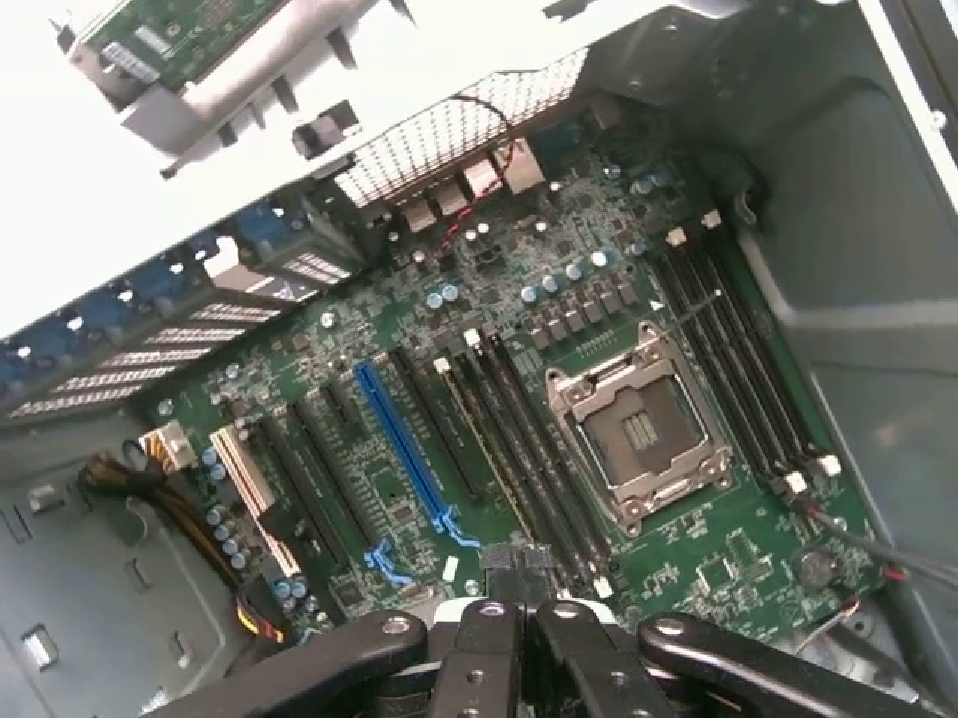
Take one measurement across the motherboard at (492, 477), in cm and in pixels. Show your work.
Physical size ~ 30.8 cm
Edges: (278, 596), (773, 322)
Apparent size = sqrt((773 - 278)**2 + (596 - 322)**2) = 566 px
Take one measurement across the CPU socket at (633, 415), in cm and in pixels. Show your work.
Physical size ~ 8.5 cm
Edges: (606, 360), (676, 499)
Apparent size = sqrt((676 - 606)**2 + (499 - 360)**2) = 156 px
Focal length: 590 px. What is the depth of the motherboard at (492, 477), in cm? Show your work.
Distance from the camera = focal length * physical size / apparent size = 590 * 30.8 / 566 = 32.1 cm
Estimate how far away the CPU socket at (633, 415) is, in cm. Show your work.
Distance from the camera = focal length * physical size / apparent size = 590 * 8.5 / 156 = 32.1 cm
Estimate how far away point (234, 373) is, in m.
0.317
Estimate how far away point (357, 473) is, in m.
0.323
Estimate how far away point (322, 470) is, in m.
0.318
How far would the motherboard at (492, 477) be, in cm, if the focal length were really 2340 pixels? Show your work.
Distance from the camera = focal length * physical size / apparent size = 2340 * 30.8 / 566 = 127.3 cm
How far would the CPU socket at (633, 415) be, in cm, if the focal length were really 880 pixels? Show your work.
Distance from the camera = focal length * physical size / apparent size = 880 * 8.5 / 156 = 47.9 cm
